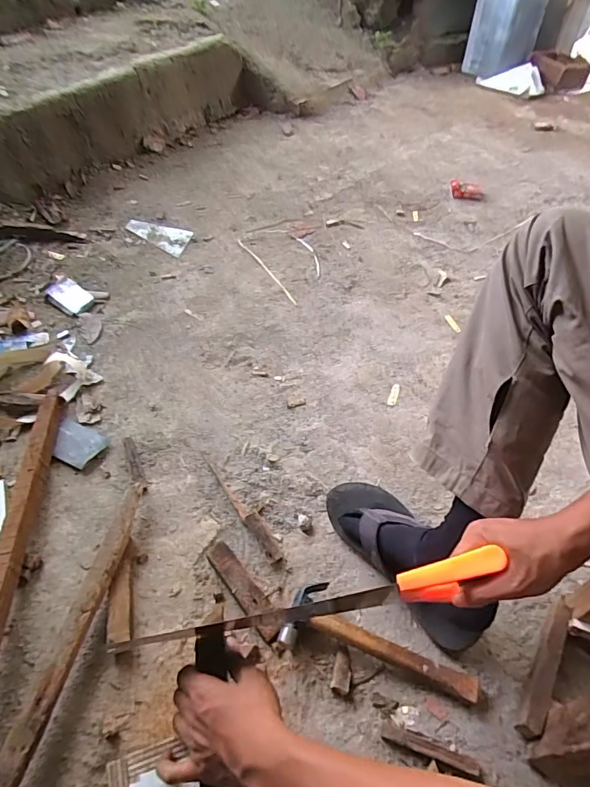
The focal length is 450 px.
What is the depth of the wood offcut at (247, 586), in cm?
62.3
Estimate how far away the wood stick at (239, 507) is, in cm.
71.2
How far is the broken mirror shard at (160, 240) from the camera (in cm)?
119.9
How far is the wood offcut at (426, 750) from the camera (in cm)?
51.7
